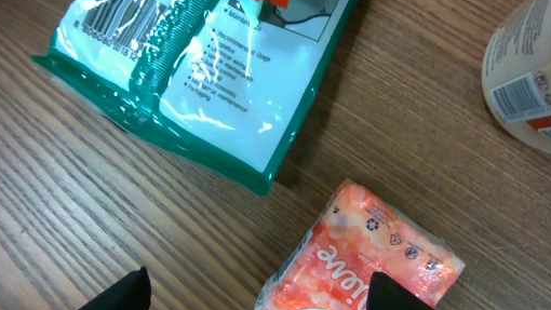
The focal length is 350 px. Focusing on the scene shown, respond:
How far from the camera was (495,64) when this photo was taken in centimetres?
13.5

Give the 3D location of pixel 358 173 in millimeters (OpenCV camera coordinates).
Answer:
(38, 9, 165)

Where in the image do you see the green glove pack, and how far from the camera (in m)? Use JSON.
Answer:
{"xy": [207, 64], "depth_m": 0.162}

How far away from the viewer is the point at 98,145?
7.45 inches

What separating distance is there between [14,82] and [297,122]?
0.569 feet

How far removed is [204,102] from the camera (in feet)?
0.525

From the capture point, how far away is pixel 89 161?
0.625 feet

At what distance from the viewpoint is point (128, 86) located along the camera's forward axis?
0.171m

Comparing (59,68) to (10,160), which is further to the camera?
(10,160)

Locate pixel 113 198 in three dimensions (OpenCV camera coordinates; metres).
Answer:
(-0.089, 0.024, 0.187)

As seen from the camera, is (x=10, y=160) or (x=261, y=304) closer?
(x=261, y=304)

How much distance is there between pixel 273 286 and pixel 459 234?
85 millimetres

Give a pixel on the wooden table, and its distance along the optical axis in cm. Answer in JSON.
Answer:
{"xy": [13, 215], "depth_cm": 20.0}

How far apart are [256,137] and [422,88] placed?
0.078m

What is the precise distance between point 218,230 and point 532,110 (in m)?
0.138

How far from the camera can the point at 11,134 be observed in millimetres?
200

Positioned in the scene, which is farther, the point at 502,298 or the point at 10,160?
the point at 10,160

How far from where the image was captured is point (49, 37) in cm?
19.5

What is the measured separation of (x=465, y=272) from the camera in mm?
156
